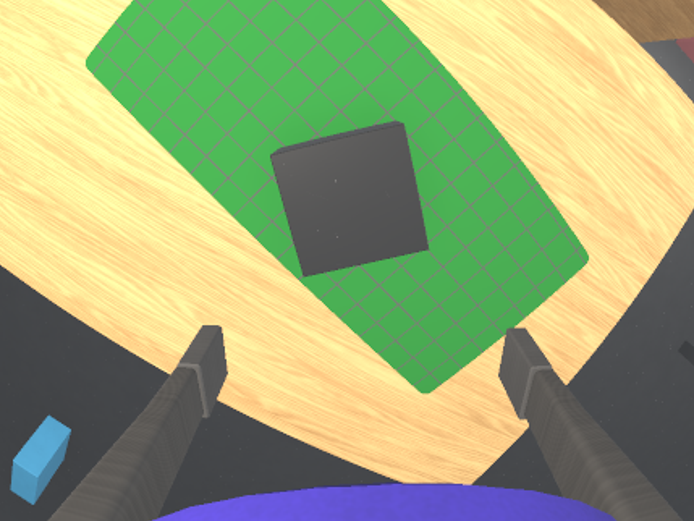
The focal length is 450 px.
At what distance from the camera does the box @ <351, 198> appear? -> around 36.7 cm
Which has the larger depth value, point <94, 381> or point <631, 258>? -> point <94, 381>
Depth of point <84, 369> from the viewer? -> around 155.1 cm
